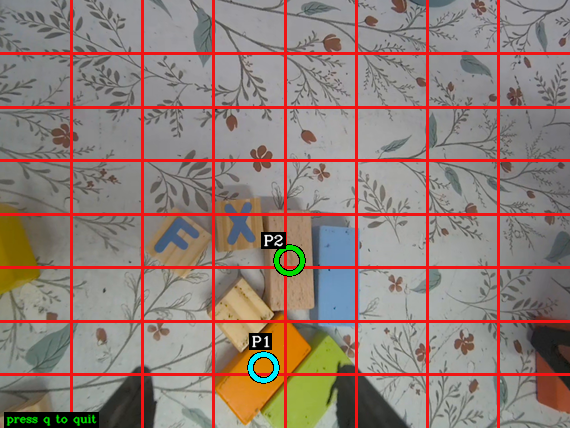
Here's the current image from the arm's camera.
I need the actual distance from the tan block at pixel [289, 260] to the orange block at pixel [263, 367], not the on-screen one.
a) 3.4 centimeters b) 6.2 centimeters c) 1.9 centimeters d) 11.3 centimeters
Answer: b)
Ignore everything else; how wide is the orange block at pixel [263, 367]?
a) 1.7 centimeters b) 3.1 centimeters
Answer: b)
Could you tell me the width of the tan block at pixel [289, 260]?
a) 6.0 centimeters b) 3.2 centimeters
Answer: b)
